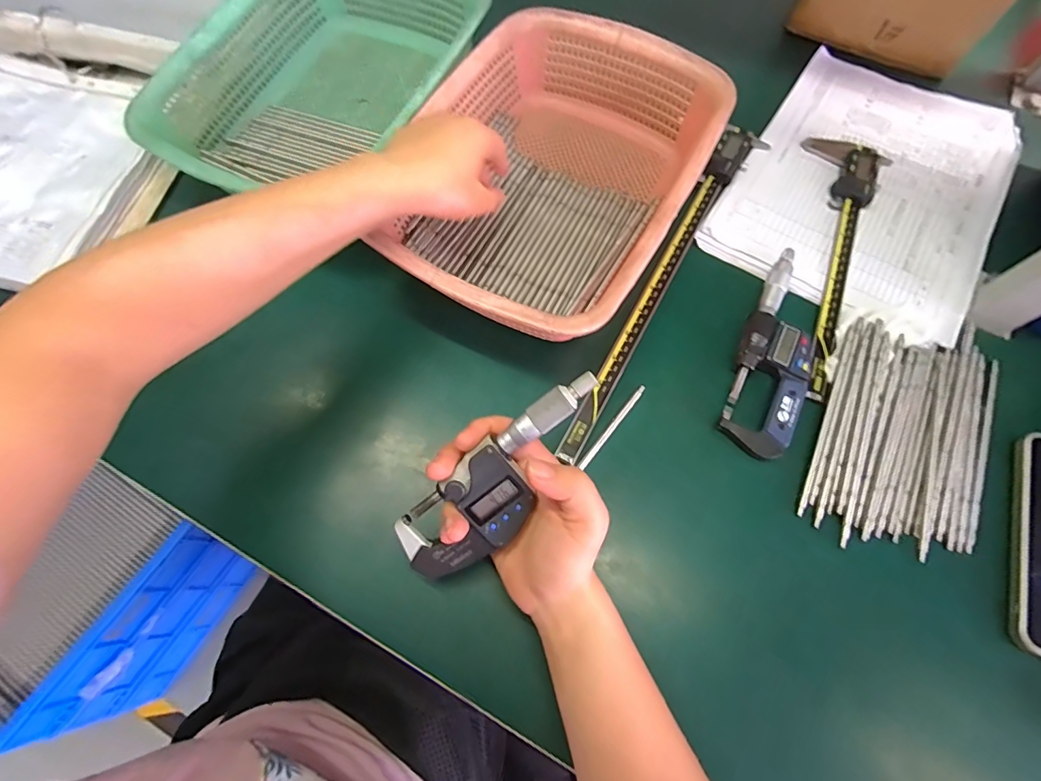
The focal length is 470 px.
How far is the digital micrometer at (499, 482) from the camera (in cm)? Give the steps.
Edges: (411, 567), (597, 381)
True size: about 15.9 cm
Apparent size = sqrt((597 - 411)^2 + (567 - 381)^2) = 263 px
Depth = focal length * true size / apparent size = 470 * 15.9 / 263 = 28.4 cm
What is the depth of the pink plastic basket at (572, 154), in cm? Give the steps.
Edges: (628, 25), (476, 312)
True size: about 27.8 cm
Apparent size = sqrt((628 - 476)^2 + (312 - 25)^2) = 325 px
Depth = focal length * true size / apparent size = 470 * 27.8 / 325 = 40.2 cm
